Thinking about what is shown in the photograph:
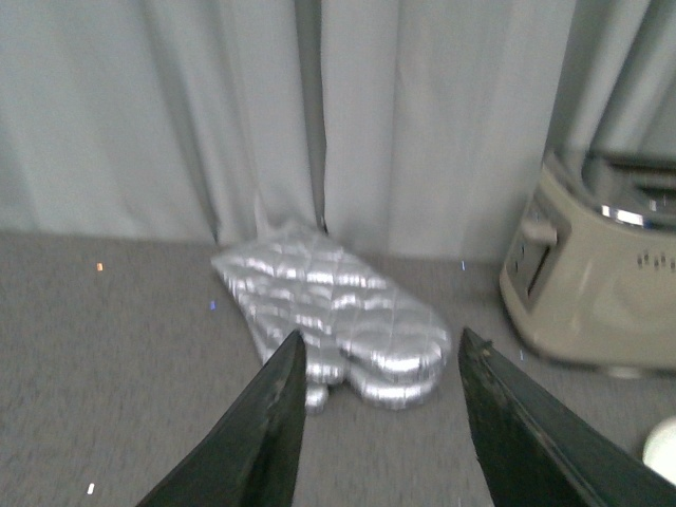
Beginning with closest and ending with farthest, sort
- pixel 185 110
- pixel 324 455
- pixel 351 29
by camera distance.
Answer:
pixel 324 455 < pixel 351 29 < pixel 185 110

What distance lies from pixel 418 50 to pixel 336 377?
0.34 metres

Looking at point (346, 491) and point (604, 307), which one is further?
point (604, 307)

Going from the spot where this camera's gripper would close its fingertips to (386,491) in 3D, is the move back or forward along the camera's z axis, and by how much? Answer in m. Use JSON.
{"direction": "forward", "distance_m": 0.226}

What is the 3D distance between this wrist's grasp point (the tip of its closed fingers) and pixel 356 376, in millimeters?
307

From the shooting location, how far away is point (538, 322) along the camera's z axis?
430mm

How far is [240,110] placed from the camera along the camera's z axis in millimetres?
494

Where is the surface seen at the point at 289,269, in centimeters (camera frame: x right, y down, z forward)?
(-5.6, 1.2, 49.6)

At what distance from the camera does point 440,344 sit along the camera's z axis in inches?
15.43

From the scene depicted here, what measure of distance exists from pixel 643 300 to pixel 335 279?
0.982ft

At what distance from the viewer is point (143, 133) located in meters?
0.50

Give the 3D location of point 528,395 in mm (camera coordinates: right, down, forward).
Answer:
(33, 24, 73)

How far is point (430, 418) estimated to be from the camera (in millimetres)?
385

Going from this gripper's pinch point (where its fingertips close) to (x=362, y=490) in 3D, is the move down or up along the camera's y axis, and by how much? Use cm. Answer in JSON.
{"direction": "down", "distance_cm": 16.2}

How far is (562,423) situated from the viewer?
67 millimetres

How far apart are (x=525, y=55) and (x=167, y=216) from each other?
1.547 feet

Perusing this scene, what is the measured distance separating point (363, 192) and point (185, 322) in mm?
261

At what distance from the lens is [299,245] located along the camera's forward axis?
20.81 inches

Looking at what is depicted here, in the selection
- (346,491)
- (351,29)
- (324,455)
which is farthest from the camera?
(351,29)

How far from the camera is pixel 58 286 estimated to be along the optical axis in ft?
1.63

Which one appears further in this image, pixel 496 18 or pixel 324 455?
pixel 496 18

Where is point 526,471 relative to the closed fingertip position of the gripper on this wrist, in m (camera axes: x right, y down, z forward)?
(0.022, 0.018, -0.031)

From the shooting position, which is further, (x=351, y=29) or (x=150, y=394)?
(x=351, y=29)

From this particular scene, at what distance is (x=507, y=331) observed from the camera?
0.49 meters

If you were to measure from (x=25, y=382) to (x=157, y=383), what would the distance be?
119 millimetres

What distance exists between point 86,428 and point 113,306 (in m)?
0.16

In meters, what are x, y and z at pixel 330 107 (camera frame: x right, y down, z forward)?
(-0.008, -0.167, 0.460)
